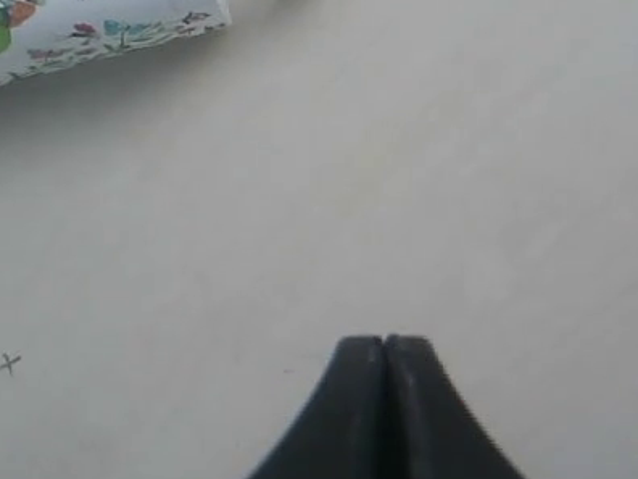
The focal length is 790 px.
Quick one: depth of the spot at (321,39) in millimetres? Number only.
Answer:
308
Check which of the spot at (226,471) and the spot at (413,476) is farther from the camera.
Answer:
spot at (226,471)
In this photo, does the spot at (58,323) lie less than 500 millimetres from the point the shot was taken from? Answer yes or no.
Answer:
yes
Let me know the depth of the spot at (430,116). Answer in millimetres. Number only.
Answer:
308
